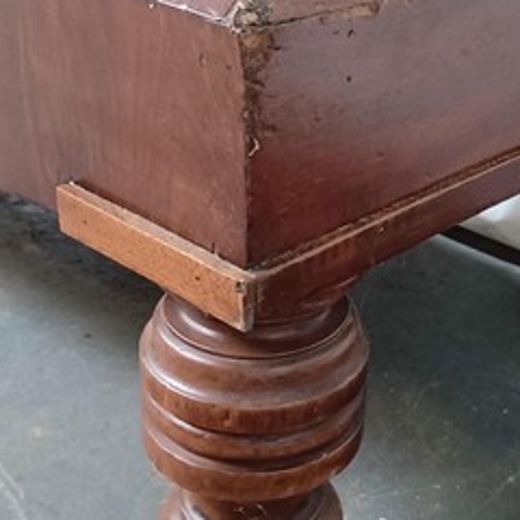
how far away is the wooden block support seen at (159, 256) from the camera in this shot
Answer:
817 mm
